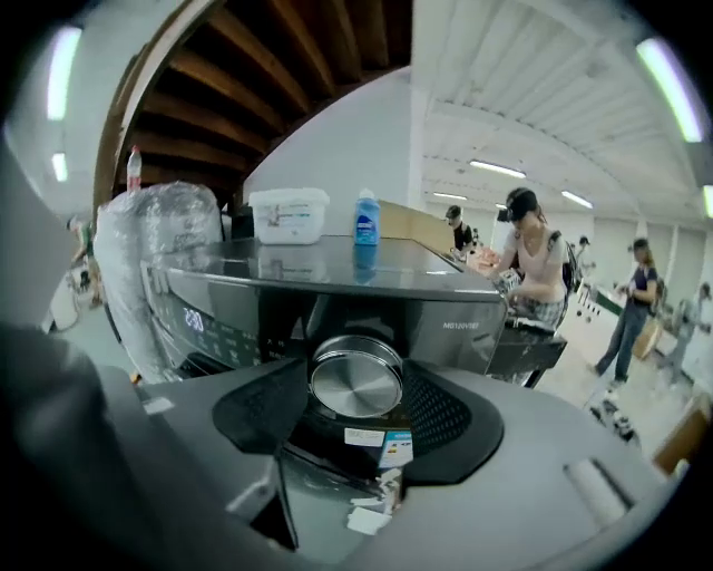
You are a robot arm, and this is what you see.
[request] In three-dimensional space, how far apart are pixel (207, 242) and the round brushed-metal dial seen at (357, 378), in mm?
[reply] 871 millimeters
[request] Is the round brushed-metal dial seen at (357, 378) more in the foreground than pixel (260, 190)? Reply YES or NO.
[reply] YES
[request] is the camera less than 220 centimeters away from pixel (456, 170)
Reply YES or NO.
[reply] NO
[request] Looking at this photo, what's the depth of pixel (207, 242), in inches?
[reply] 23.7 inches
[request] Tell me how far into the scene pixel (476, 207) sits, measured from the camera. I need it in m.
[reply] 4.937 meters
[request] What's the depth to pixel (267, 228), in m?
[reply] 0.316 meters
